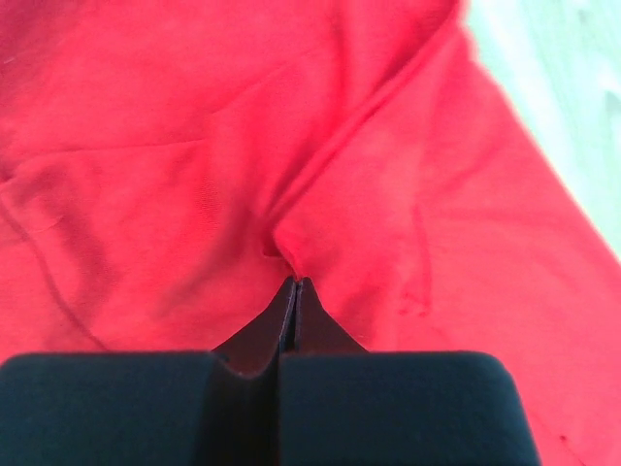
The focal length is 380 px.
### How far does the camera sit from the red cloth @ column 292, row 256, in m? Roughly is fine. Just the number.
0.16

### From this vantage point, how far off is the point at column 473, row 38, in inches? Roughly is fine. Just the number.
6

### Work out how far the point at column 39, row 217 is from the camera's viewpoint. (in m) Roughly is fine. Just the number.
0.14

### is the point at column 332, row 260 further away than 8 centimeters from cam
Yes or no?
Yes

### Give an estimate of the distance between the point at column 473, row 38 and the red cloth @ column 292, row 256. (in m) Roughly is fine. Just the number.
0.12

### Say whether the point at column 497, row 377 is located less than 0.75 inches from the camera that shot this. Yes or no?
No

